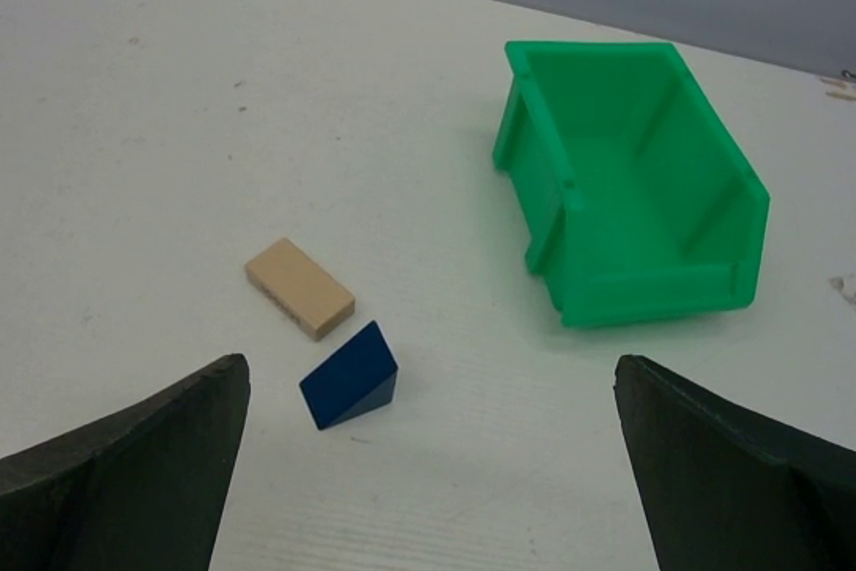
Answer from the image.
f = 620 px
Which direction, right or left, do you sweep the dark blue block at x=352, y=384 to get it farther from the gripper, as the camera sees it?
left
For someone facing the lens head-on, which arm, left or right, would have to reach across their body to touch the green plastic bin at x=642, y=197?
right
